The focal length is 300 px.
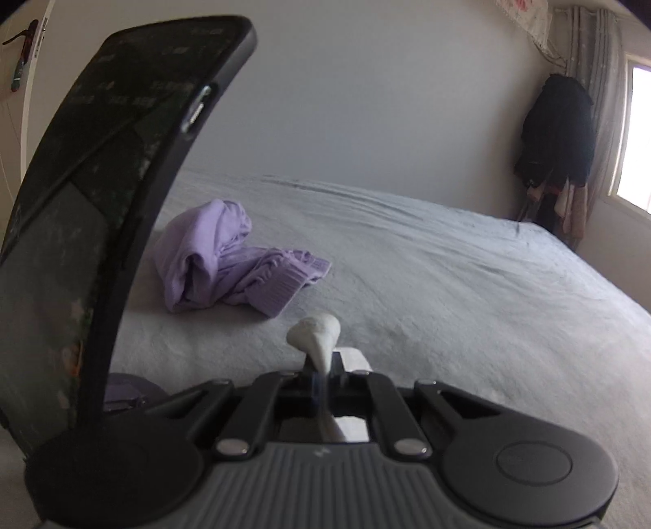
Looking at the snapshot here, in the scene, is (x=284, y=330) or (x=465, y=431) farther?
(x=284, y=330)

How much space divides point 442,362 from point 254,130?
120.7 cm

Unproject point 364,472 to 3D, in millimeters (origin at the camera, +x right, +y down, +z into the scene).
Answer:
(8, 35, 50)

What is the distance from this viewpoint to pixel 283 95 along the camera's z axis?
42.64 inches

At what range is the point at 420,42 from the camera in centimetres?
110.3

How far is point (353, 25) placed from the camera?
0.976 metres

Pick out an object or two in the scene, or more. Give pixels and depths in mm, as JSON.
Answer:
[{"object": "purple garment", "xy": [228, 261], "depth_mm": 249}, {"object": "phone", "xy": [102, 204], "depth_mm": 57}]

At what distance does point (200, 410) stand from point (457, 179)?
191.5cm

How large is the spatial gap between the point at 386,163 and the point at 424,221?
913 millimetres

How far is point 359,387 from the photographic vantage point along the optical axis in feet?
0.354

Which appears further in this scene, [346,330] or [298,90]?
[298,90]

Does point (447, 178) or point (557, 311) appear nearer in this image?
point (557, 311)

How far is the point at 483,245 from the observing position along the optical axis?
0.615 metres

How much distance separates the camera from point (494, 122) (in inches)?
59.78

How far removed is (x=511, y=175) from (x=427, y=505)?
2370mm

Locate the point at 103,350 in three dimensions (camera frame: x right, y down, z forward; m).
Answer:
(-0.056, 0.017, 0.063)

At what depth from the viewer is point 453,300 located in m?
0.333

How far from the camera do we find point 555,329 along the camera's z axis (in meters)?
0.324
